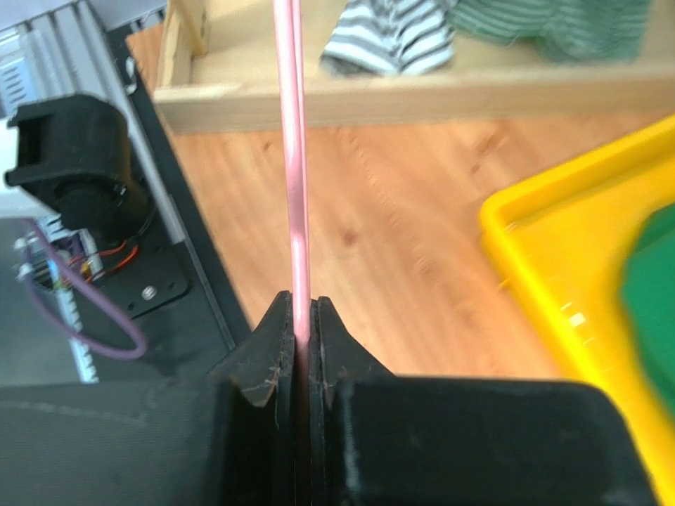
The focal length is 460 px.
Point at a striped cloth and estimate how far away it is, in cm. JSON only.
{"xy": [392, 36], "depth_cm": 44.1}
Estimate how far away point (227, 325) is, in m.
0.410
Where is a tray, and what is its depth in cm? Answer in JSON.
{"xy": [561, 222], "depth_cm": 41.5}
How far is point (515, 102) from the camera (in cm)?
43.7
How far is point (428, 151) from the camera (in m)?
0.453
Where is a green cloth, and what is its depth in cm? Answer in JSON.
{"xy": [583, 30], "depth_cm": 45.7}
